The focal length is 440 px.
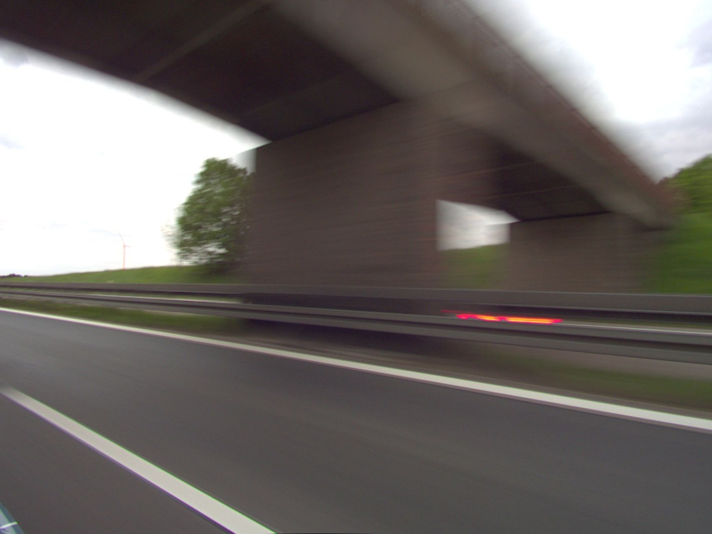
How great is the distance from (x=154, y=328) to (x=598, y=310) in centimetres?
987

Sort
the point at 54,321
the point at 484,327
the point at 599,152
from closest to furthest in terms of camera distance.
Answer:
the point at 484,327, the point at 54,321, the point at 599,152

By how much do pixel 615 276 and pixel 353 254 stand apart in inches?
577

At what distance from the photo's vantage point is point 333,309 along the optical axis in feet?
26.1

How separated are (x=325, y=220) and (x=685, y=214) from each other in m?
26.9

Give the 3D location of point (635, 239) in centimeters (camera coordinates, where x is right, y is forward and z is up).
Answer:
(1104, 1848, 108)

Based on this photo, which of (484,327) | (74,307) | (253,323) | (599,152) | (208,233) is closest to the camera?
(484,327)

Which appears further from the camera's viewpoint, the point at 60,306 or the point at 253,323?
the point at 60,306

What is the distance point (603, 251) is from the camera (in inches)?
752

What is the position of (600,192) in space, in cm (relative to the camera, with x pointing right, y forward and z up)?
(1026, 1951, 304)

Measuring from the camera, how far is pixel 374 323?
745 centimetres

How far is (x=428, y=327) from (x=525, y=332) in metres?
1.39

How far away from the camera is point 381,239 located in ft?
26.9

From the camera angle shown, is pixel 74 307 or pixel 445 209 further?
pixel 74 307

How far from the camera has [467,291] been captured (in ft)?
22.2

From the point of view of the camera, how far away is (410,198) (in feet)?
25.7

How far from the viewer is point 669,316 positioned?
7.35m

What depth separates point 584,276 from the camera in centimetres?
1946

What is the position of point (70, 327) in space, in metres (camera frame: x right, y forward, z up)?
(-7.58, 11.28, -1.57)

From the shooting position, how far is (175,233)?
45.9 meters

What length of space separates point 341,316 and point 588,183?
12.4 m

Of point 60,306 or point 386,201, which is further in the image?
point 60,306

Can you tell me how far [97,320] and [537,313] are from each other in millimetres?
11991
